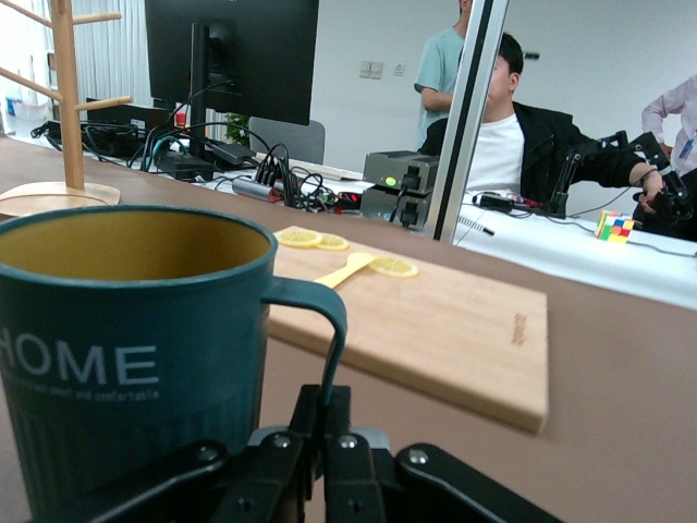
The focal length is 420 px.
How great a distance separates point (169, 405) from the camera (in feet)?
0.341

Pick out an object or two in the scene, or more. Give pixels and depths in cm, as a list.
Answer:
- cup (121, 326): 9.3 cm

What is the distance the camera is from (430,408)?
27.8 cm

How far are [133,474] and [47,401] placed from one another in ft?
0.087

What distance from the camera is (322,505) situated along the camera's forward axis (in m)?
0.198

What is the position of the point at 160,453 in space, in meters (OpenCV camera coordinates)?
(-0.049, 0.048, 0.108)

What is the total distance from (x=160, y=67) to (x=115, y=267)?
47.94 inches

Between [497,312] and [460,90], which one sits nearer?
[497,312]

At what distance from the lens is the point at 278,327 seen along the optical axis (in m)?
0.329

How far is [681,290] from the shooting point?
0.660 m

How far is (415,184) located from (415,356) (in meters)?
0.490

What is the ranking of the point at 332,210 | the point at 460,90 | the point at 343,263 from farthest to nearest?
the point at 332,210, the point at 460,90, the point at 343,263

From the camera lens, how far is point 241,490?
0.090 metres

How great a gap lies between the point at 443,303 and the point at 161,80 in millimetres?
1120

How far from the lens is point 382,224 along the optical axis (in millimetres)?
664

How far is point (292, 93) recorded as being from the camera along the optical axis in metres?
1.061

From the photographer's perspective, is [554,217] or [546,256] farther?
[554,217]

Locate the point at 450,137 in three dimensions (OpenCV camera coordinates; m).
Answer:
(0.133, -0.174, 0.570)
